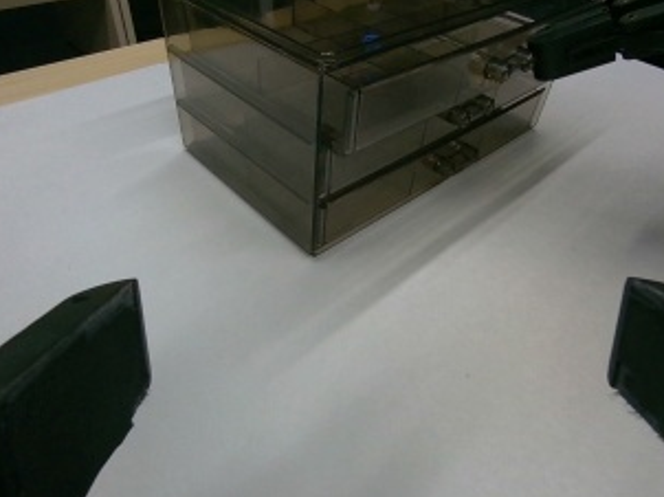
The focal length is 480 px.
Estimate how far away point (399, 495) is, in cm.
17.9
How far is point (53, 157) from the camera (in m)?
0.306
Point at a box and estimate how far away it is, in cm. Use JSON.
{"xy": [352, 95], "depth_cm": 20.2}
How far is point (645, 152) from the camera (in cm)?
37.3
